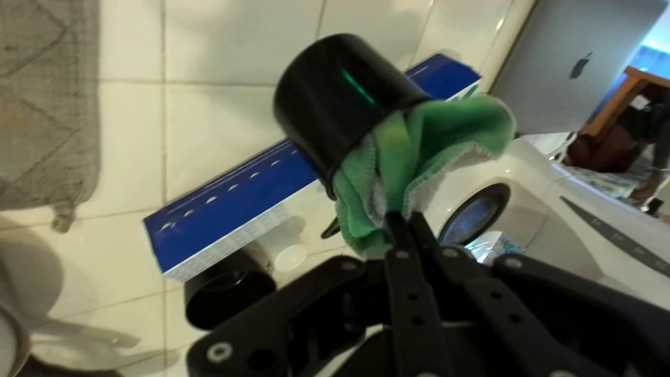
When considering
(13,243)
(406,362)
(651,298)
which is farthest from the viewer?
(651,298)

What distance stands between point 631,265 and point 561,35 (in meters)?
0.28

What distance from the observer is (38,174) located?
10.09 inches

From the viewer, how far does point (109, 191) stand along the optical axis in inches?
11.70

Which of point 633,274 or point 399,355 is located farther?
point 633,274

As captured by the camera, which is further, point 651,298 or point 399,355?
point 651,298

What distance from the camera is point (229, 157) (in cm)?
33.7

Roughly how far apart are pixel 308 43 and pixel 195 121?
109 mm

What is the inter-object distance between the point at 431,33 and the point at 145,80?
0.844 ft

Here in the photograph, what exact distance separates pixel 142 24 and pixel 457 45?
29.8cm

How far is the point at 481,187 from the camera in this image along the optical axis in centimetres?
52.9

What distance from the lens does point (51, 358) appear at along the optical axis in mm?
363

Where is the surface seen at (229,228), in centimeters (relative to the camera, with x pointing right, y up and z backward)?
(-8.6, -2.9, -30.4)

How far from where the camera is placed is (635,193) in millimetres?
2484

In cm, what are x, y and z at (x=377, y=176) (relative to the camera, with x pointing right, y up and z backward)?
(1.7, 0.6, -16.4)

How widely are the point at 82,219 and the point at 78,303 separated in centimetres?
10.1

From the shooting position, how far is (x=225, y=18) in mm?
264

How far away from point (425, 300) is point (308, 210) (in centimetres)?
34.2

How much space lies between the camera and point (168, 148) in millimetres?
301

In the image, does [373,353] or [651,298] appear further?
[651,298]

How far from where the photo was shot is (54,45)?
0.22 m

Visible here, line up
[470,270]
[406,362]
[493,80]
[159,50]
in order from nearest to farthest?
[406,362] → [470,270] → [159,50] → [493,80]

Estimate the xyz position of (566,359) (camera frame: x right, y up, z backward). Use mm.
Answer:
(44, -32, -74)
